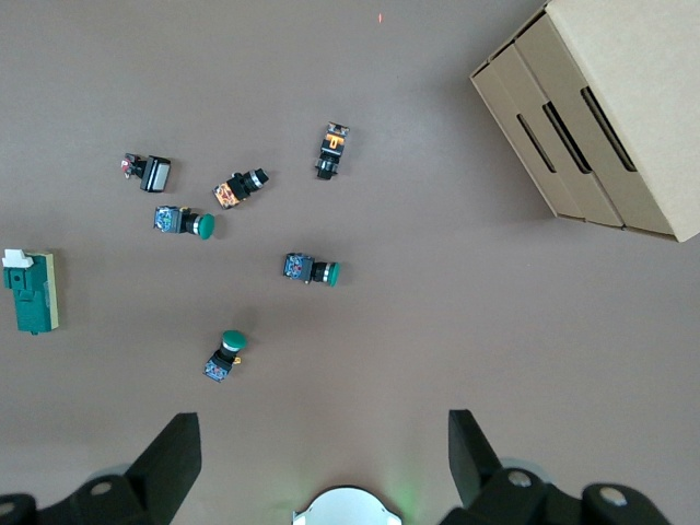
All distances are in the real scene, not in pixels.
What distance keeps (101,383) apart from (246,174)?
429mm

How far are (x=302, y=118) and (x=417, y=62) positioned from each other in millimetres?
178

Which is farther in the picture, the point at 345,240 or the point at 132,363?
the point at 132,363

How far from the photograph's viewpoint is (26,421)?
711 millimetres

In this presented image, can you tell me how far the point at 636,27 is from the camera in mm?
347

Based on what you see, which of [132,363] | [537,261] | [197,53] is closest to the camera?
[197,53]

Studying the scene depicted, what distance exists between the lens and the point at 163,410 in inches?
27.68

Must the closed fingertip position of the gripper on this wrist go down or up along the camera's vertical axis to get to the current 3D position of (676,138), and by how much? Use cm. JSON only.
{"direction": "up", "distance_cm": 16.9}

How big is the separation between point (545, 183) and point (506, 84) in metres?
0.157

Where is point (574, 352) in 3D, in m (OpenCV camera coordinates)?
(0.354, 0.141, 0.670)

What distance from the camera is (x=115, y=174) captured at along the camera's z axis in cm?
62.4

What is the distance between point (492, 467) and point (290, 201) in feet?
1.808

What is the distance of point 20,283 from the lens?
2.020 feet

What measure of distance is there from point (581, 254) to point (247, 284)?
511mm

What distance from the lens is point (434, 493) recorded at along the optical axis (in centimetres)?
72.6

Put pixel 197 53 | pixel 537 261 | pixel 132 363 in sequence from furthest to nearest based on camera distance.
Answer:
pixel 132 363
pixel 537 261
pixel 197 53

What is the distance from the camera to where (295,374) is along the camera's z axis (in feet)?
2.247

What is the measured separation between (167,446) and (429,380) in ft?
1.975

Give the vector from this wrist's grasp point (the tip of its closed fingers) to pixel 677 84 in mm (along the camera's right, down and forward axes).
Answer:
(286, -212, 191)

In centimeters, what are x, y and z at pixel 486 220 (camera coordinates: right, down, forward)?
(19.9, -6.5, 62.9)

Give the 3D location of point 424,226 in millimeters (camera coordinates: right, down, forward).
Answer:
(108, -56, 633)

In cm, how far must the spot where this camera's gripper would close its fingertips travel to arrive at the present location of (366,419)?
57.2

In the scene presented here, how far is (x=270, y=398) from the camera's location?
69.5cm

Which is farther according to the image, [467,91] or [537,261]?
[537,261]

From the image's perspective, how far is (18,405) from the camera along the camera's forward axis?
70.5 centimetres

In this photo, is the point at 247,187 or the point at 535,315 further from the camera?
the point at 535,315

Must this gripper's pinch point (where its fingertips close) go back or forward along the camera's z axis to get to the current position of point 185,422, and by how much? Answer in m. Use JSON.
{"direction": "back", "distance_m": 0.023}
